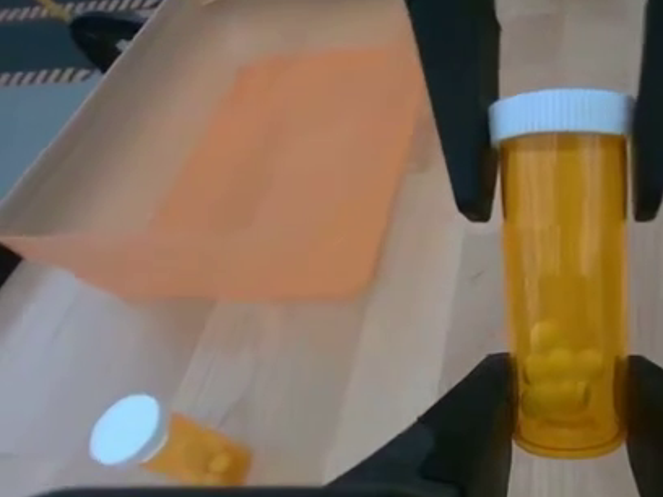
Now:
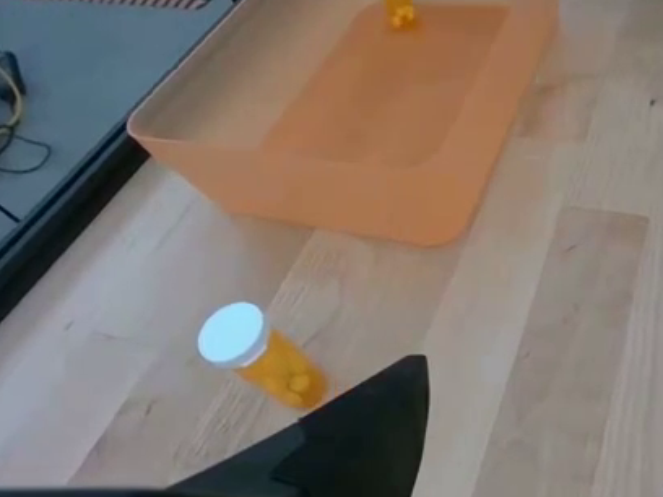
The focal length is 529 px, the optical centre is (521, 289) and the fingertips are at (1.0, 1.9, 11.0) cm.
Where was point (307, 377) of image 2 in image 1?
[227, 455]
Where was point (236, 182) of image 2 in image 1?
[122, 268]
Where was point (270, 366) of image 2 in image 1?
[180, 453]
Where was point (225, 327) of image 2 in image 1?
[117, 425]
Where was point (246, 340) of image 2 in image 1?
[143, 434]
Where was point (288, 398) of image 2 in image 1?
[207, 480]
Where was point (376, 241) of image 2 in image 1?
[282, 302]
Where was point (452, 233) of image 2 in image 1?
[359, 280]
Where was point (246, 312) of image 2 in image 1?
[140, 405]
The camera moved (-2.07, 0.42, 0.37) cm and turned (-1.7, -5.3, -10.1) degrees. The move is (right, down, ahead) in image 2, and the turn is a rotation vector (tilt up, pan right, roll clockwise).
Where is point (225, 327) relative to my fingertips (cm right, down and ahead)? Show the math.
Same point in image 1: (117, 425)
Lens distortion: small
With the camera's turn undone = (117, 425) rotated by (1.7, 5.3, 10.1) degrees = (177, 337)
Disparity in x = 177 - 225 = -48 px
Pixels from centre = 177 - 521 = -344 px
Depth = (focal length · move right - pixels from centre · move ahead) / disparity = (529 · (-2.07) - (-344) · 0.37) / (-48) = (-1095.03 - (-127.28)) / (-48) = -967.75 / (-48) = 20.2 cm
Right of the camera = (x - centre x) · depth / focal length = (225 - 521) · 20.2 / 529 = -11.3 cm
Down from the camera = (y - centre y) · depth / focal length = (327 - 289) · 20.2 / 529 = 1.5 cm
Offset = (right, down, depth) - fingertips = (-11.3, 1.5, 20.2) - (1.0, 1.9, 11.0) = (-12.3, -0.4, 9.2) cm
If I closed now, would that point be between the fingertips? no
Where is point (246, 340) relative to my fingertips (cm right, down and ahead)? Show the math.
Same point in image 1: (143, 434)
Lens distortion: small
With the camera's turn undone = (143, 434) rotated by (1.7, 5.3, 10.1) degrees = (198, 350)
Disparity in x = 198 - 246 = -48 px
Pixels from centre = 198 - 521 = -323 px
Depth = (focal length · move right - pixels from centre · move ahead) / disparity = (529 · (-2.07) - (-323) · 0.37) / (-48) = (-1095.03 - (-119.51)) / (-48) = -975.52 / (-48) = 20.3 cm
Right of the camera = (x - centre x) · depth / focal length = (246 - 521) · 20.3 / 529 = -10.6 cm
Down from the camera = (y - centre y) · depth / focal length = (340 - 289) · 20.3 / 529 = 2.0 cm
Offset = (right, down, depth) - fingertips = (-10.6, 2.0, 20.3) - (1.0, 1.9, 11.0) = (-11.6, 0.1, 9.3) cm
If I closed now, would that point be between the fingertips? no
